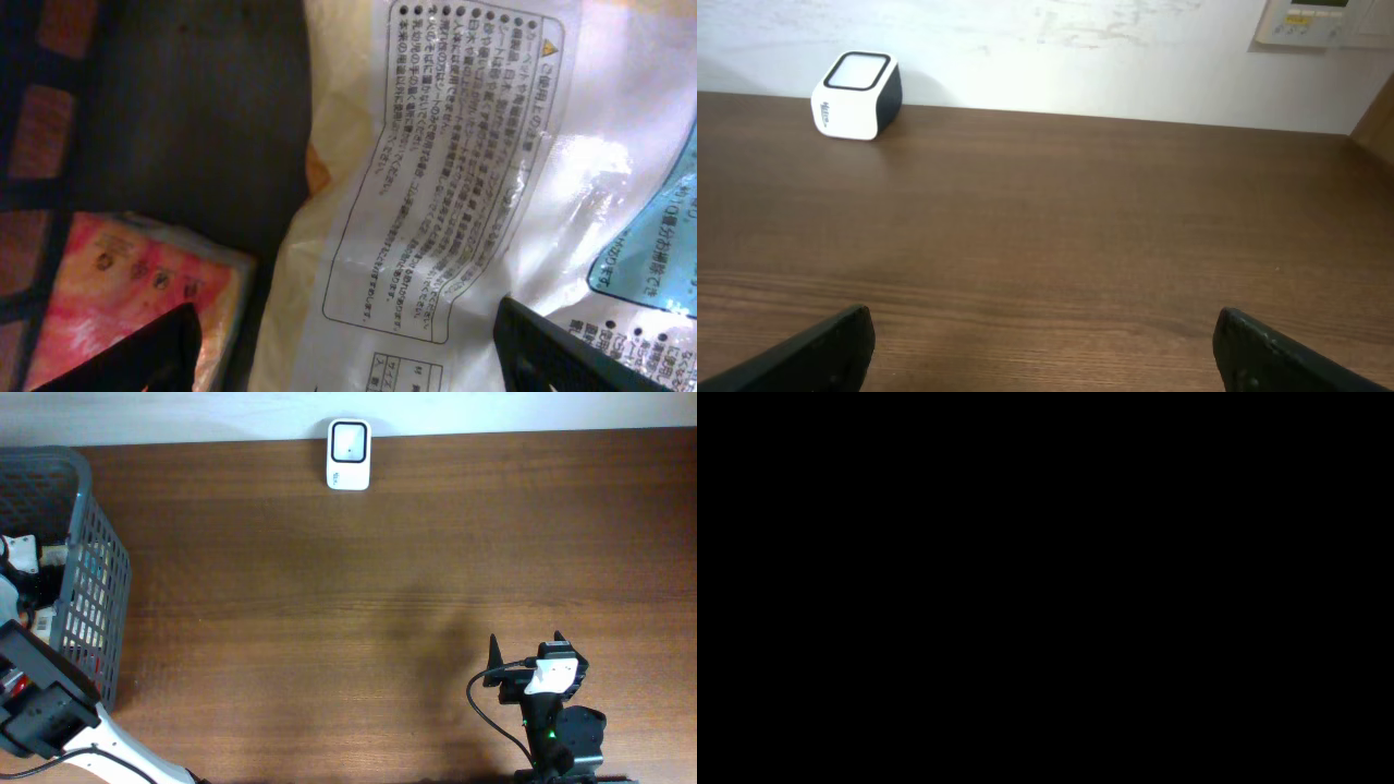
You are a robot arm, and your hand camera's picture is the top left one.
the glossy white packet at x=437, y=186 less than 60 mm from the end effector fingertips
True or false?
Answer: True.
